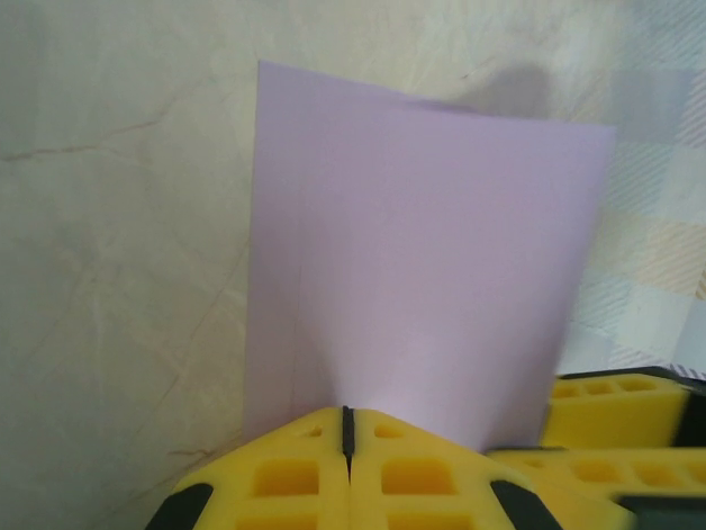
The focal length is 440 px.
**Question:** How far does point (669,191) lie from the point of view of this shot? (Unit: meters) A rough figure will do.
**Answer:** Looks like 0.27 m.

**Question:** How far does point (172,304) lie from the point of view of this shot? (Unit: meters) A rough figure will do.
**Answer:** Looks like 0.06 m.

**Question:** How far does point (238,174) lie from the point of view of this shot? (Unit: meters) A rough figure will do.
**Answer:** Looks like 0.07 m.

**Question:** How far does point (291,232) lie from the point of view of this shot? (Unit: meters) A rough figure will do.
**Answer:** Looks like 0.08 m.

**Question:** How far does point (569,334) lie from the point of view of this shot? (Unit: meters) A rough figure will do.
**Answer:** Looks like 0.20 m.

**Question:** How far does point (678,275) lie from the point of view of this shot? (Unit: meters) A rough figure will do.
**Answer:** Looks like 0.37 m.

